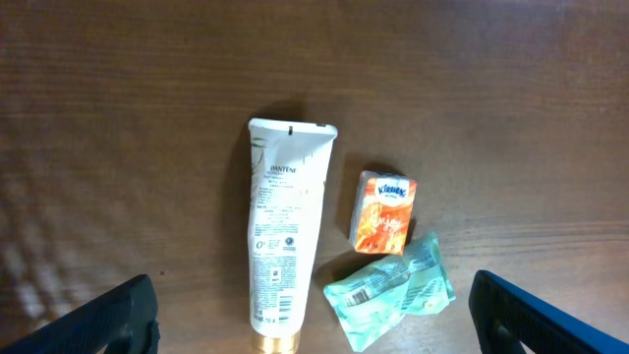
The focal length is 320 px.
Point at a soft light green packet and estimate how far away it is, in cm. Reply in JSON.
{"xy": [400, 286], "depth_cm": 31.1}
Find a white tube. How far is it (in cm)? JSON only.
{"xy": [291, 144], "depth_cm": 26.3}
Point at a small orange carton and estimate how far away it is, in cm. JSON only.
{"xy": [385, 195], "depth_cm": 29.3}
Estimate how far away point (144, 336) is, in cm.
9.0
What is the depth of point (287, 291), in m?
0.276
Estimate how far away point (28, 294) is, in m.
0.269
